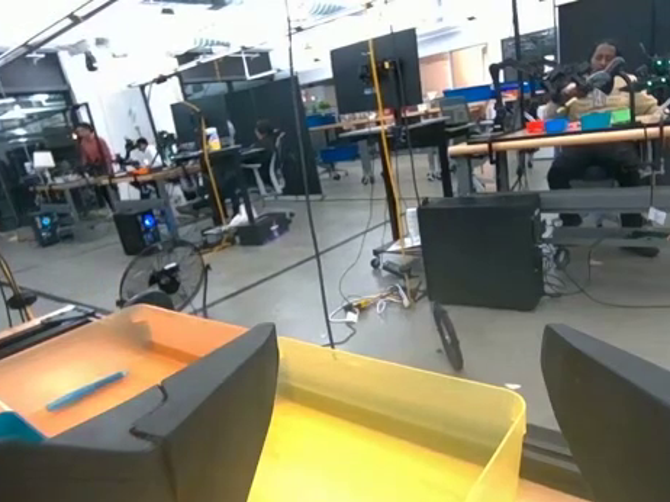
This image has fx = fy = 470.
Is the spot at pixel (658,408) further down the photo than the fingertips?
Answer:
yes
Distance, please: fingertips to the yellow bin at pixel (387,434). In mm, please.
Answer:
299 mm
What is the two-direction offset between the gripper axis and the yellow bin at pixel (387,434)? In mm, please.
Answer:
5 mm right, then 209 mm down
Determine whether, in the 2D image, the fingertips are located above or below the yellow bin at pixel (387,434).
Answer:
above
